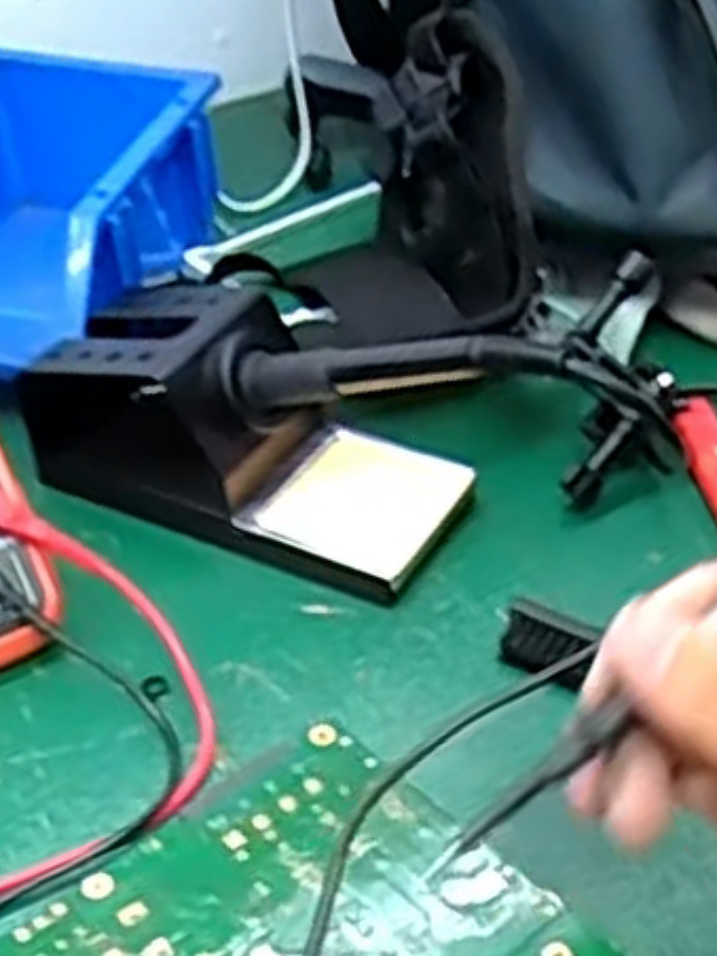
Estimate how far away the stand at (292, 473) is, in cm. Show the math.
Edges: (42, 354), (467, 506)
True size ≈ 17.0 cm
Size in pixels = √((467 - 42)² + (506 - 354)²) = 451 px
Focal length ≈ 1390 px
Distance from the camera = focal length · true size / size in pixels = 1390 · 17.0 / 451 = 52.4 cm
